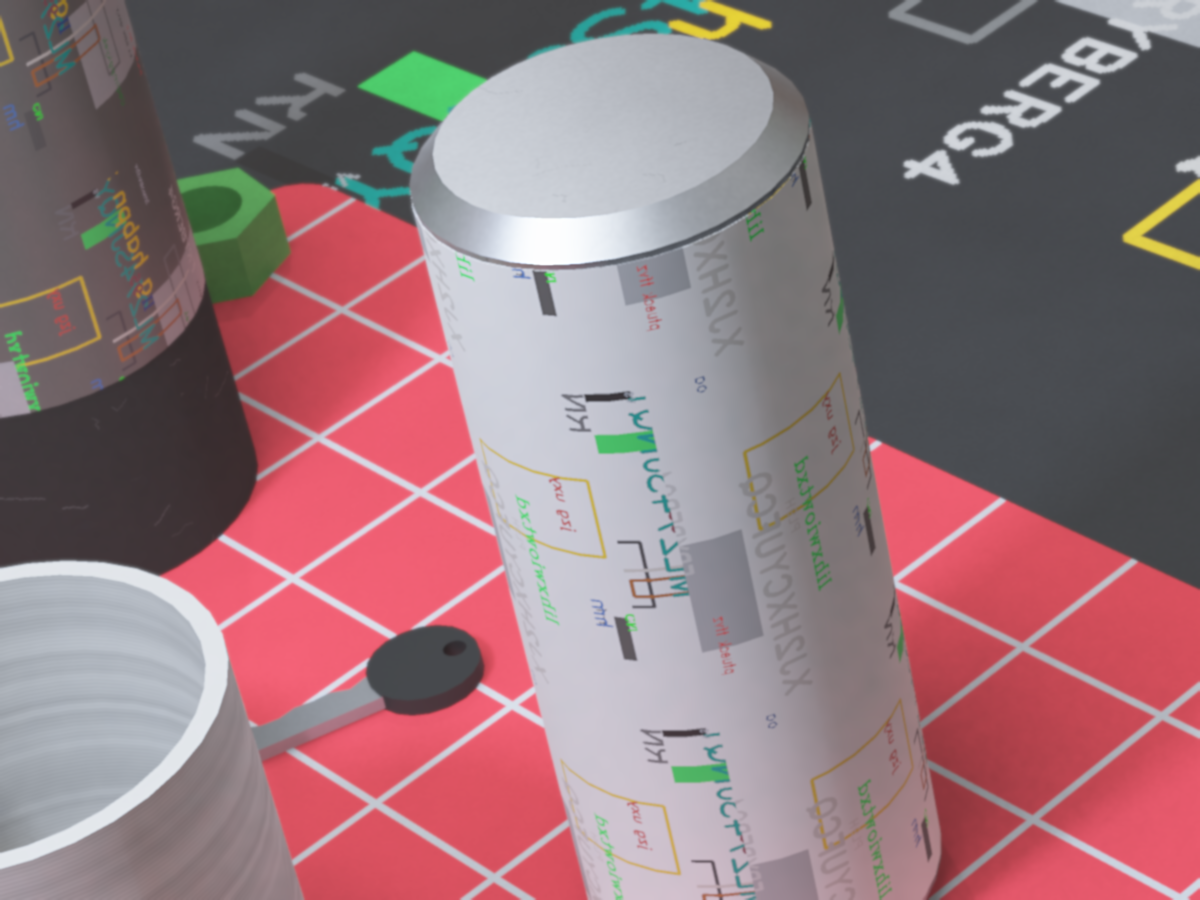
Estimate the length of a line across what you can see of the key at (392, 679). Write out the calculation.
Real span ≈ 3.3 cm
Opposite edges: (284, 714), (480, 652)
Apparent span = √((480 − 284)² + (714 − 652)²) = 206 px
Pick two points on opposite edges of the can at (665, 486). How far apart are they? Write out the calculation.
Real span ≈ 5.2 cm
Opposite edges: (491, 518), (870, 449)
Apparent span = √((870 − 491)² + (518 − 449)²) = 385 px
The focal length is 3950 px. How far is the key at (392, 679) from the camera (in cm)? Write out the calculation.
Depth = focal length × real span / apparent span = 3950 × 3.3 / 206 = 63.3 cm
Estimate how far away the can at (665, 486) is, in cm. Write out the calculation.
Depth = focal length × real span / apparent span = 3950 × 5.2 / 385 = 53.4 cm
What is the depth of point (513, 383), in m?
0.511
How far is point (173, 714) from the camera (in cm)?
55.8
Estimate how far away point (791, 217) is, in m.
0.505
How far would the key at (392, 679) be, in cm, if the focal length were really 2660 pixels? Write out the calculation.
Depth = focal length × real span / apparent span = 2660 × 3.3 / 206 = 42.6 cm
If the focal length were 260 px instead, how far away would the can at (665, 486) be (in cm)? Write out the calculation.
Depth = focal length × real span / apparent span = 260 × 5.2 / 385 = 3.5 cm
